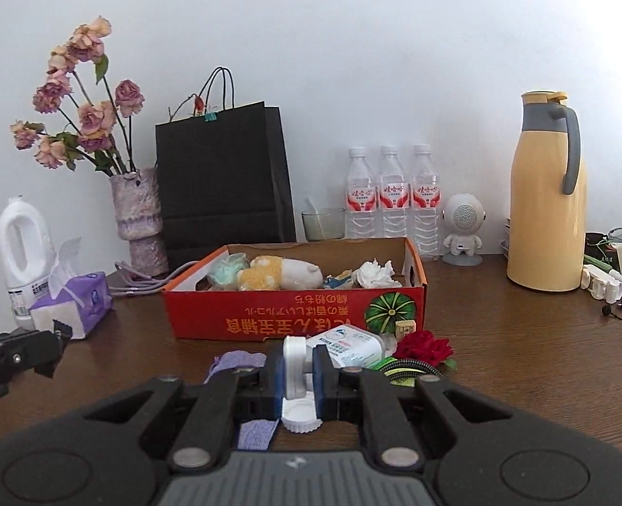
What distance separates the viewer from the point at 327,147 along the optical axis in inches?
27.50

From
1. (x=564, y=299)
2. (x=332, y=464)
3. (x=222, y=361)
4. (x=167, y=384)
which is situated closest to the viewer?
(x=332, y=464)

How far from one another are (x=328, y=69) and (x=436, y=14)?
26.5 cm

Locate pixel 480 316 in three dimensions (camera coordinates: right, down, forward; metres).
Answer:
(0.229, 0.083, 0.435)

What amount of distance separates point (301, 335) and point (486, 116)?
562 mm

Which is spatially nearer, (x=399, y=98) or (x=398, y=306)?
(x=398, y=306)

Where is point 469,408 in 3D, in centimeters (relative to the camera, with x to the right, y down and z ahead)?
(3.9, 3.7, 7.4)

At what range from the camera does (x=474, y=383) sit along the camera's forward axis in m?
0.30

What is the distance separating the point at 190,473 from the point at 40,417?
1.252ft

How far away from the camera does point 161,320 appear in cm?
51.1

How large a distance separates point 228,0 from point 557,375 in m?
0.89

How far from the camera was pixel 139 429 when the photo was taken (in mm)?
58

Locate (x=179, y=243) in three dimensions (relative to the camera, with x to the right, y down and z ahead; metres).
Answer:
(-0.269, -0.020, 0.694)

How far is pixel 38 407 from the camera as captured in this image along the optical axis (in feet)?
0.95

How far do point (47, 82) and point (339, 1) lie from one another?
601mm

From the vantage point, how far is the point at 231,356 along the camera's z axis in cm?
36.5

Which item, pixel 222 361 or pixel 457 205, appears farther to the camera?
pixel 457 205

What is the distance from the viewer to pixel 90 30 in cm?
42.2

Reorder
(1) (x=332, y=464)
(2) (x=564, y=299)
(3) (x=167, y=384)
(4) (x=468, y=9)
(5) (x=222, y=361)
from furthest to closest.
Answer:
(4) (x=468, y=9), (2) (x=564, y=299), (5) (x=222, y=361), (3) (x=167, y=384), (1) (x=332, y=464)

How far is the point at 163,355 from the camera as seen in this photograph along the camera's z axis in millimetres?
409

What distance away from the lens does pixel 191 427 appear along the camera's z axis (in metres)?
0.06

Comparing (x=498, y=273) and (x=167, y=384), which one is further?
(x=498, y=273)

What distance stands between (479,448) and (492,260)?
2.232 feet
